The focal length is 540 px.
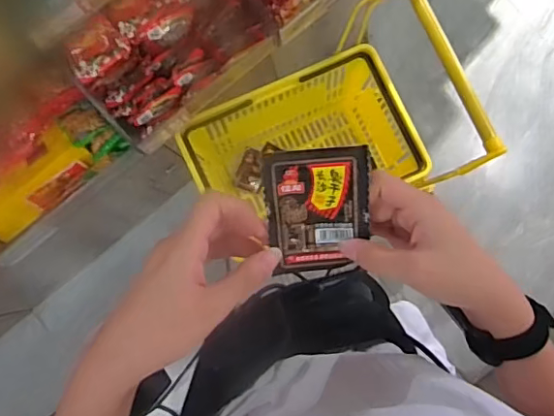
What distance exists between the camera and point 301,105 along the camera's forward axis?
46.11 inches

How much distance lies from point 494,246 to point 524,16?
0.642 m

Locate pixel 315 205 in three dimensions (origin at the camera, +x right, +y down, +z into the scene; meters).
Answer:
(0.028, -0.002, 0.377)

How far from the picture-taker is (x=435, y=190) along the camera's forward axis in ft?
4.683

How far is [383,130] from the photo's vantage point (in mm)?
1129

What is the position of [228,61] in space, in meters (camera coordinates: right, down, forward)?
(-0.076, -0.236, 0.892)

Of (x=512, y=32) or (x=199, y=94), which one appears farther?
(x=512, y=32)

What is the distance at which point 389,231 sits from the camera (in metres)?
0.416

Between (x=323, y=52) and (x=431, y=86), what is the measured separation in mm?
379

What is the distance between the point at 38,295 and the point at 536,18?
1.562m

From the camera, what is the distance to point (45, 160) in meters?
0.951

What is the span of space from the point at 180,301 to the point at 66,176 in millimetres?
669

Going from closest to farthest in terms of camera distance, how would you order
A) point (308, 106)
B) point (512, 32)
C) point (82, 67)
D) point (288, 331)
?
point (288, 331), point (82, 67), point (308, 106), point (512, 32)

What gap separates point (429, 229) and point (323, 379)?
0.560 feet

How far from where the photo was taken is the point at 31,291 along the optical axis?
152.3 centimetres

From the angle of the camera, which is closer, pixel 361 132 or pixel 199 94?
pixel 199 94

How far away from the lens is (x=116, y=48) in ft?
2.842

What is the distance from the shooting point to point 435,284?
0.364m

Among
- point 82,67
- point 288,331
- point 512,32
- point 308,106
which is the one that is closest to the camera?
point 288,331

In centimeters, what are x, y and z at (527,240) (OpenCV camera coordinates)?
(68.7, 9.1, 143.4)

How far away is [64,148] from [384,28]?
2.936ft

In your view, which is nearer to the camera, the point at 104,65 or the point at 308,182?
the point at 308,182

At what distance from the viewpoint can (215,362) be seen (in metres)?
0.546
